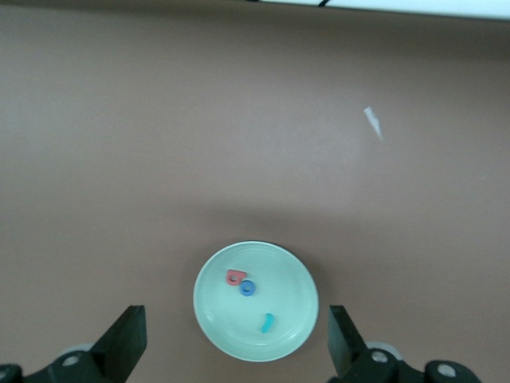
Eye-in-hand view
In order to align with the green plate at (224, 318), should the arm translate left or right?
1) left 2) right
1

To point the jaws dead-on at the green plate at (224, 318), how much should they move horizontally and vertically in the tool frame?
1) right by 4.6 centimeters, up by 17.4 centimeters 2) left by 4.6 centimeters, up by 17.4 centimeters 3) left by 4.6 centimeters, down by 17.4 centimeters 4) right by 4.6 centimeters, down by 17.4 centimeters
3

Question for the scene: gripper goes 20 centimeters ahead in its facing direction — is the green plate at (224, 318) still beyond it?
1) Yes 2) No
1

